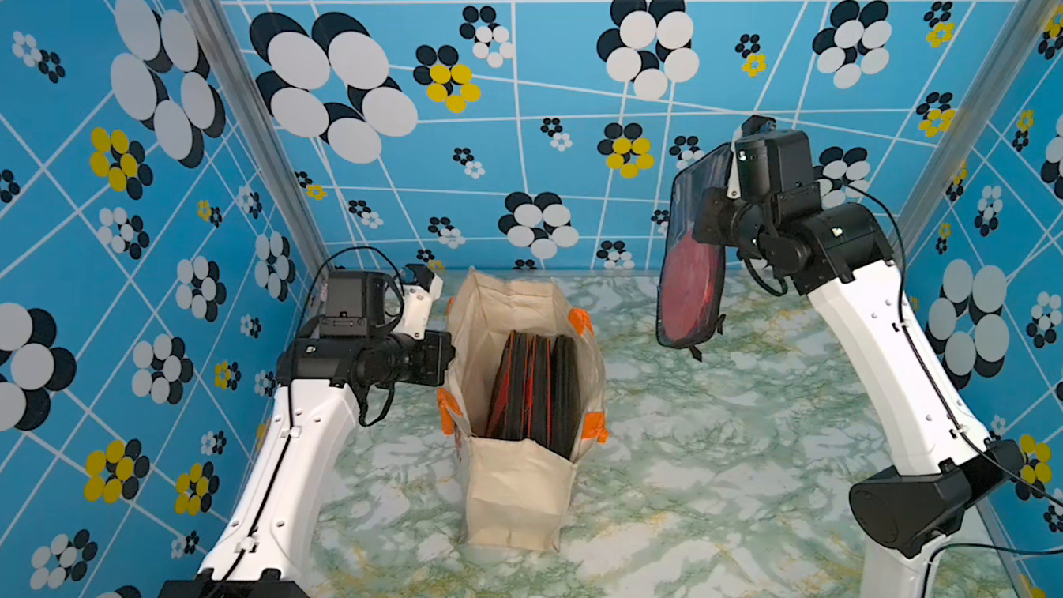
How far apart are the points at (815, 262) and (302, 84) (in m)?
0.855
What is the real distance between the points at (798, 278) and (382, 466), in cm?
72.0
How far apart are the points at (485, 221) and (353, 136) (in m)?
0.287
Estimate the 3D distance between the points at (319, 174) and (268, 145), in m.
0.099
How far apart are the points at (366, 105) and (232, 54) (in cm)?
20.2
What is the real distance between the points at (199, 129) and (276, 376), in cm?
54.8
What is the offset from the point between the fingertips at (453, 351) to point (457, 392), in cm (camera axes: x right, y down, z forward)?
0.8, 5.5, -1.6
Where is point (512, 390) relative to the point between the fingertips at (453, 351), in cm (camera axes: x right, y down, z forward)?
7.8, 5.9, 3.8
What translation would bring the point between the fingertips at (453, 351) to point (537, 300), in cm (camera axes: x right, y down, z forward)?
11.2, -7.4, 8.1
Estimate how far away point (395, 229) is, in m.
1.189
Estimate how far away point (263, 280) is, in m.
1.026
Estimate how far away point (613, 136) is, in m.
1.037
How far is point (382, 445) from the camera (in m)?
0.984
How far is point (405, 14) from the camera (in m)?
0.875
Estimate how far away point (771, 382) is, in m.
1.055
